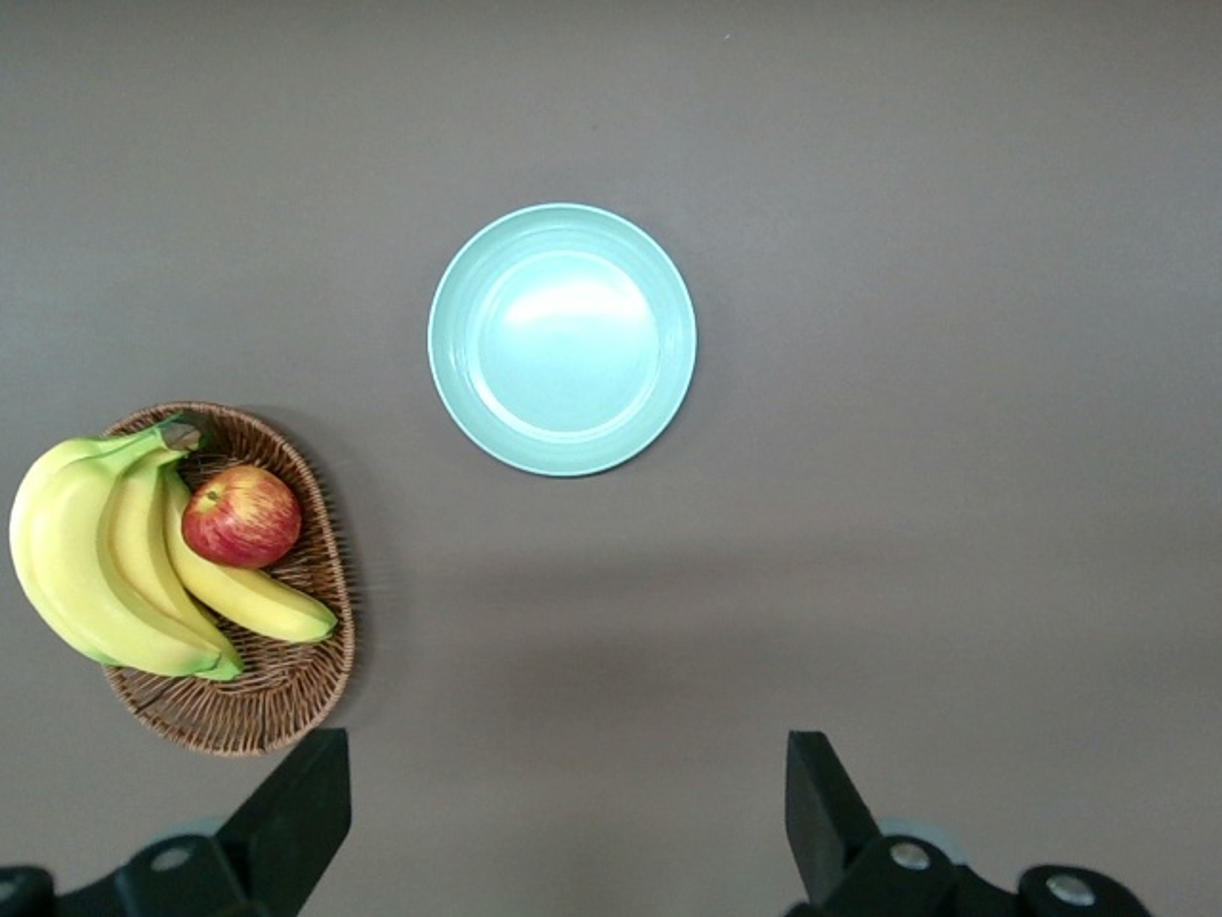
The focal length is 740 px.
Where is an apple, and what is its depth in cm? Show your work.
Location: (243, 516)
Edge pixels: (193, 493), (293, 543)
Apparent span = √((293 - 193)² + (543 - 493)²) = 112 px
Real span ≈ 7.5 cm
Depth = focal length × real span / apparent span = 740 × 7.5 / 112 = 49.6 cm
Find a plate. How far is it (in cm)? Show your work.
Location: (562, 323)
Edge pixels: (562, 203), (562, 474)
Apparent span = 474 - 203 = 271 px
Real span ≈ 19.8 cm
Depth = focal length × real span / apparent span = 740 × 19.8 / 271 = 54.1 cm
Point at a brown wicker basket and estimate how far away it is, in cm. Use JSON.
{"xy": [252, 715], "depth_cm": 58.8}
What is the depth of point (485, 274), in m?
0.554
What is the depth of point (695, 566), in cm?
57.9
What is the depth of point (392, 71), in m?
0.548
